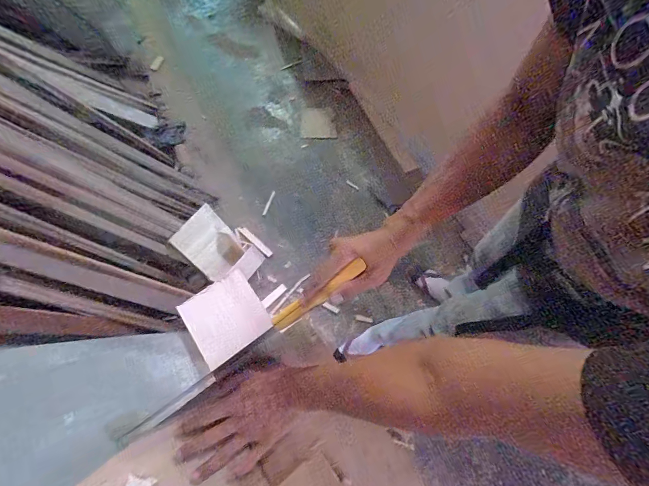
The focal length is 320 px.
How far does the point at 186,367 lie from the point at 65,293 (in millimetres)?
395

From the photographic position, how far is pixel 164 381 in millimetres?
895

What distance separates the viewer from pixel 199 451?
1.396 feet

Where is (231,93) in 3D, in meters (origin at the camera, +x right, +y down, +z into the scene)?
(-0.497, -0.802, 1.724)

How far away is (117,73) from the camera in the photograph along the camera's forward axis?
62.81 inches

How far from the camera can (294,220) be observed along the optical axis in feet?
4.852

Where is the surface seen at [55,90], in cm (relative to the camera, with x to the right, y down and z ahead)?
(-92.5, -52.7, 110.9)

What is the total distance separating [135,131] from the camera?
141.5 cm

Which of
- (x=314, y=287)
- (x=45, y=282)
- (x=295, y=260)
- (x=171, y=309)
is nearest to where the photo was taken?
(x=314, y=287)

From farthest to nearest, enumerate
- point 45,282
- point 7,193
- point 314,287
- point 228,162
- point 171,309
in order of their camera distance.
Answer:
point 228,162 > point 171,309 > point 45,282 > point 7,193 > point 314,287

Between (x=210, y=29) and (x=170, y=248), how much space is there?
5.323 ft

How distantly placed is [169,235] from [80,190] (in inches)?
12.23

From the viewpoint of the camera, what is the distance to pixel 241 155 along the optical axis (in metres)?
1.675

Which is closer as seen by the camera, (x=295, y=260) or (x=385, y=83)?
(x=385, y=83)

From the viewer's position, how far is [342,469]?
43.8 centimetres

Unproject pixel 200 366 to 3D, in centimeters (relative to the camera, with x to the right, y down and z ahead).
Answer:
(-40.9, 41.1, 106.6)

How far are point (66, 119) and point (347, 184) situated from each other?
3.477ft

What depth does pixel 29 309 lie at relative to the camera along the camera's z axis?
2.599ft

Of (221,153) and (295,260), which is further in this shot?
(221,153)

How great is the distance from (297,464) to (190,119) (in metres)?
1.647

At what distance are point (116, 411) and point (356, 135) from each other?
143.1 centimetres

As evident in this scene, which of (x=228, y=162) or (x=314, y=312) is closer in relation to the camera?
(x=314, y=312)

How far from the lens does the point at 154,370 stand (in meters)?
0.904
